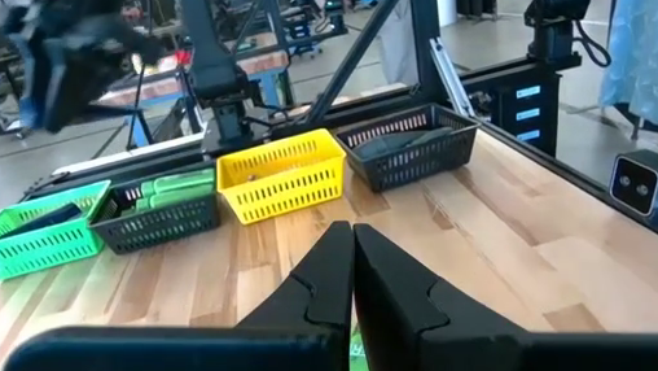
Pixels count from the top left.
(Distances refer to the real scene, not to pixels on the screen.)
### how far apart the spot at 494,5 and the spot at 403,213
around 5.37 m

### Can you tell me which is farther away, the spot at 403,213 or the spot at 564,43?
the spot at 564,43

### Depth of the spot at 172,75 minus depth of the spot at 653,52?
around -0.31 m

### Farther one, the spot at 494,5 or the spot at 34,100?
the spot at 494,5

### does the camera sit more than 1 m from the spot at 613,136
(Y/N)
Y

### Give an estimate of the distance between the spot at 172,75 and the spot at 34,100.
around 1.49 m

